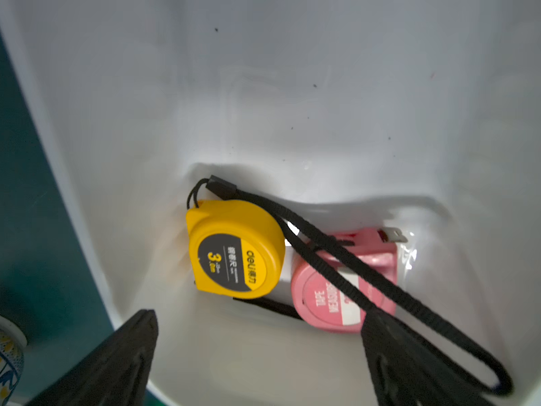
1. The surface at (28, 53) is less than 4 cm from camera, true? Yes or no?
no
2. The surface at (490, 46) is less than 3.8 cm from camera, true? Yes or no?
no
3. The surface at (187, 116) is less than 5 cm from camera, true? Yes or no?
no
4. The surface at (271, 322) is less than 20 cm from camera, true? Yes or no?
yes
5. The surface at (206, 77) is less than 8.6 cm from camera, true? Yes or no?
no
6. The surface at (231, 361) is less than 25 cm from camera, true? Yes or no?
yes
